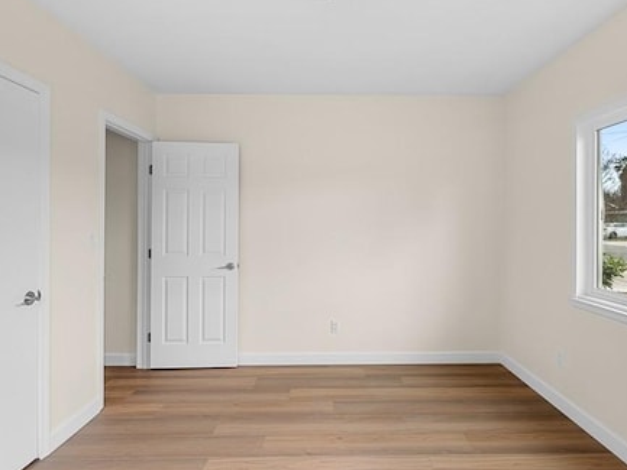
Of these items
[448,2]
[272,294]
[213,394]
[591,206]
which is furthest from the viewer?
[272,294]

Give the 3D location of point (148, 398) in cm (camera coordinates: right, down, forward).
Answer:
(-127, 126, 333)

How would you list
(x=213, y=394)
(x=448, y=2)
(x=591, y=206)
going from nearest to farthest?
(x=448, y=2) < (x=591, y=206) < (x=213, y=394)

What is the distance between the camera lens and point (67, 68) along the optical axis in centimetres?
268

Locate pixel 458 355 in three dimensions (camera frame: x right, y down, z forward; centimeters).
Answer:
(140, 115, 396)

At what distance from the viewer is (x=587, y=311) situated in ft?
8.59

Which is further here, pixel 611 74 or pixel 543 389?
pixel 543 389

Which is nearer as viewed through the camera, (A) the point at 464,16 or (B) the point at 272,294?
(A) the point at 464,16

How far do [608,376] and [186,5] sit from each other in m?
3.27

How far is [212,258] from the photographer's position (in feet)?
12.8

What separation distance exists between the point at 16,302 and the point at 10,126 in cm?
92

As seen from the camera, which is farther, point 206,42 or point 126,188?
point 126,188

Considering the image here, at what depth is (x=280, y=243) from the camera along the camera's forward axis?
13.1 feet

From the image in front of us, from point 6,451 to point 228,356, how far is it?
1.87 meters

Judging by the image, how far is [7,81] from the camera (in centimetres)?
221

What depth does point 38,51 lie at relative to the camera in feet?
7.96

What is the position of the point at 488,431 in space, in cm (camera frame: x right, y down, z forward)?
(113, 126, 264)

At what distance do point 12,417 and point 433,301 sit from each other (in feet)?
10.6

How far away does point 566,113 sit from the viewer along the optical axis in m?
2.84

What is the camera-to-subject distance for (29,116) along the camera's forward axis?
2.36 metres

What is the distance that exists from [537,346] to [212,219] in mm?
3004

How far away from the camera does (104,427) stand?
2.88 metres

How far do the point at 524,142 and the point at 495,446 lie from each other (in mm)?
2436
